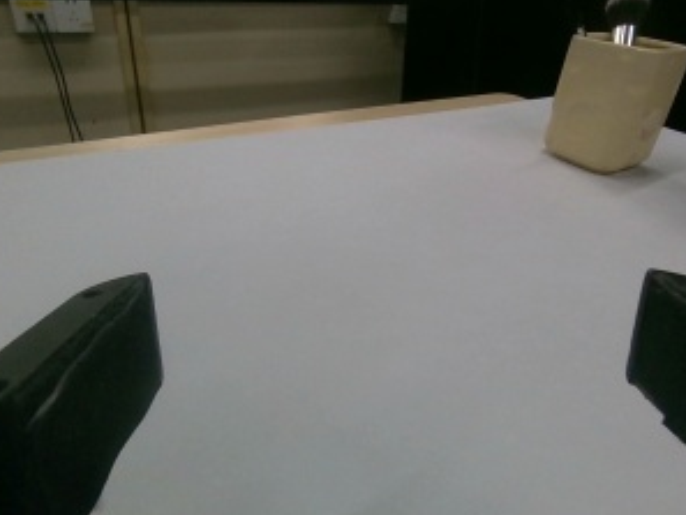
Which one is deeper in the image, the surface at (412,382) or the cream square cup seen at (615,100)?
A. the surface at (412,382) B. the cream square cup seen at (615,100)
B
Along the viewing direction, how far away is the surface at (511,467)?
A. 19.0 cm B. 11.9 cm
A
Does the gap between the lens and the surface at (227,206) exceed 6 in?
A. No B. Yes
B
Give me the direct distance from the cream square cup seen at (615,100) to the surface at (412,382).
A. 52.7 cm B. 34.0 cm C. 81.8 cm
B
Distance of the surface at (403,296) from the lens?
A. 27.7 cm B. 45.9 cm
A
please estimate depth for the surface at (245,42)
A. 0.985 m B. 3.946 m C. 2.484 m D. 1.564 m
D
